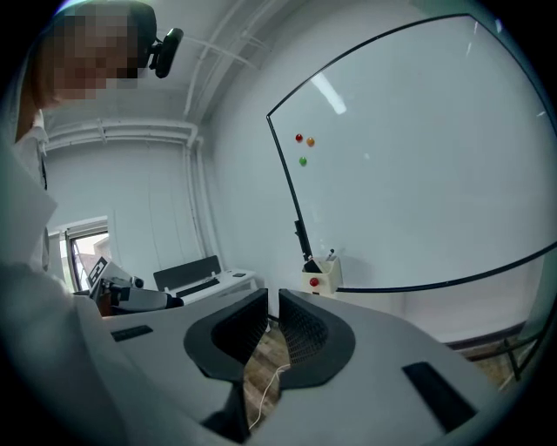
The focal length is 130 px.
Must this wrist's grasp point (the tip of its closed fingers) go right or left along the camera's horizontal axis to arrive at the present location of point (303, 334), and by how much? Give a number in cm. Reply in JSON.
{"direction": "right", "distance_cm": 2.4}

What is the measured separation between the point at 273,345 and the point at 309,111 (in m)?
1.802

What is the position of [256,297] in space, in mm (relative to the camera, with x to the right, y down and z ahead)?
(-16, 55, 92)

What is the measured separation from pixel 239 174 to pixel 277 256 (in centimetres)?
101.2

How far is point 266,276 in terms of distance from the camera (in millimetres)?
1373

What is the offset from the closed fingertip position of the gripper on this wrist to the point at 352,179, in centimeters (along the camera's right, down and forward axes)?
(25.1, -20.1, 27.2)

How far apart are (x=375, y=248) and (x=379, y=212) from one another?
118mm

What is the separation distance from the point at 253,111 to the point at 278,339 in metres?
2.438

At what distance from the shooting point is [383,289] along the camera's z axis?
1.156ft

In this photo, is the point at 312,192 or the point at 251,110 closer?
the point at 312,192

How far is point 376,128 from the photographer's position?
0.944ft

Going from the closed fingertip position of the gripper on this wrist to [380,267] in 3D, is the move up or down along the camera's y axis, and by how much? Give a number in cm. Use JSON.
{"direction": "down", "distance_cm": 8.9}

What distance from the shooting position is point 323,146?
423 mm

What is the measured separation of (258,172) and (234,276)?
1.108 m

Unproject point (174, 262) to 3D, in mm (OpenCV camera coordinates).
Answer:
(-1249, 458, 1326)

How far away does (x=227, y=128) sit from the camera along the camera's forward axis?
153.0 cm

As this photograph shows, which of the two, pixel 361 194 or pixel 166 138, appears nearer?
pixel 361 194

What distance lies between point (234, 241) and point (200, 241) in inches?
17.86

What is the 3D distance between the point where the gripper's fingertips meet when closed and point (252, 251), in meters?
1.415

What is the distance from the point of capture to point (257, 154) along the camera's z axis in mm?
1198

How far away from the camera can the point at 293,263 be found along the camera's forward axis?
3.561 ft

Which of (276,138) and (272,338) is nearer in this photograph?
(276,138)

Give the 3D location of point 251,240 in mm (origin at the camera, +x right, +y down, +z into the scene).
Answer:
(-299, 181, 1464)

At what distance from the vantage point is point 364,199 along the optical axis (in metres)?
0.367

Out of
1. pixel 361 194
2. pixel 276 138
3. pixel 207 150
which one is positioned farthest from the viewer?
pixel 207 150

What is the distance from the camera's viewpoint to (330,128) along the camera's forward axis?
0.387 metres

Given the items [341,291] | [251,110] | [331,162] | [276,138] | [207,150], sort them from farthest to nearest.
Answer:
[207,150] → [251,110] → [276,138] → [341,291] → [331,162]
